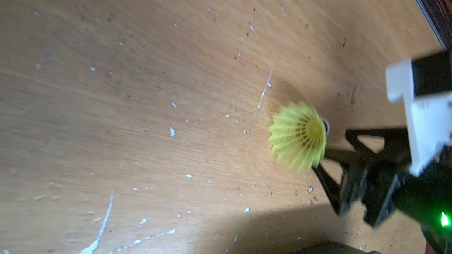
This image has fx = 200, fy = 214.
Before I do anything, I need to know how wide the neon yellow-green shuttlecock at (299,132) is. Answer in cm. Leave out the unit.

6.4

How far off is the neon yellow-green shuttlecock at (299,132) from whoever took this picture, in cm? Leave out the unit.

24.4

